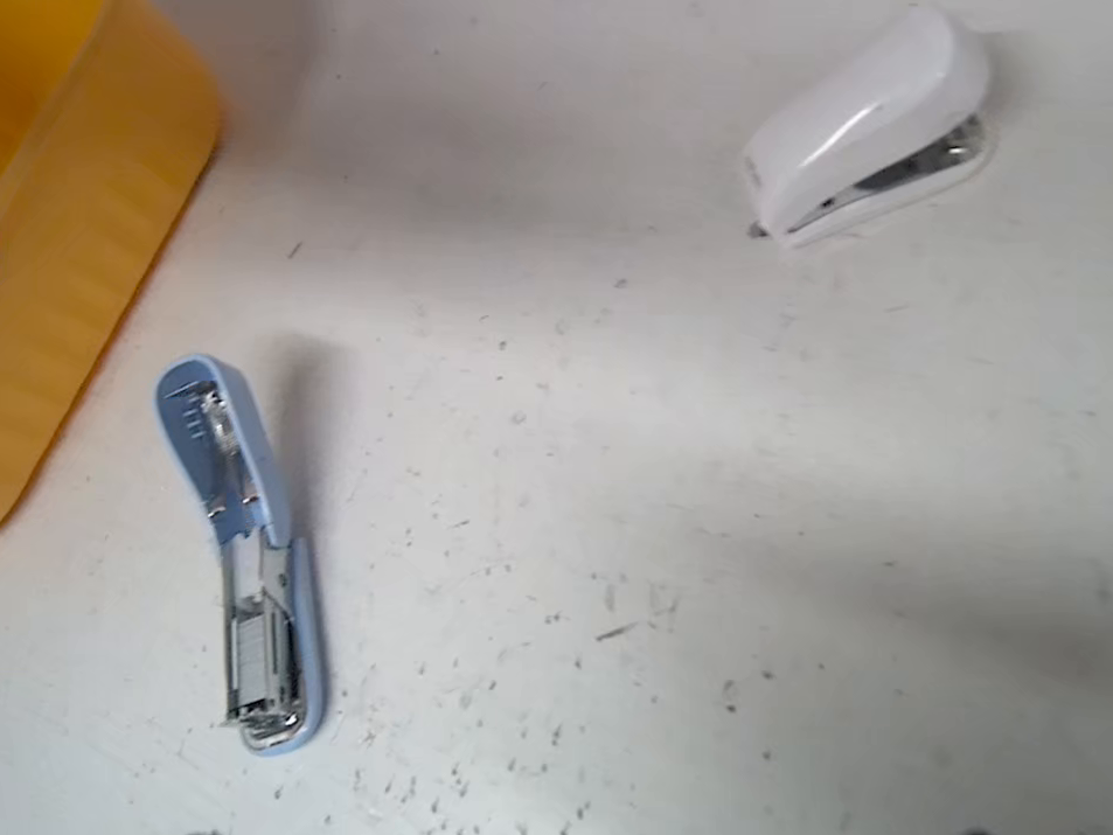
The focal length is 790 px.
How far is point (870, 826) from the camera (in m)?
0.167
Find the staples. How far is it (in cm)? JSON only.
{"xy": [265, 660], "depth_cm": 22.0}
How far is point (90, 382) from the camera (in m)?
0.319
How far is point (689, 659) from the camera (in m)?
0.192
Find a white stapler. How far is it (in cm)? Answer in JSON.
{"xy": [867, 125], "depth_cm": 18.5}
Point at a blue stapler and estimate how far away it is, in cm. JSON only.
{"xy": [248, 561], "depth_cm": 23.5}
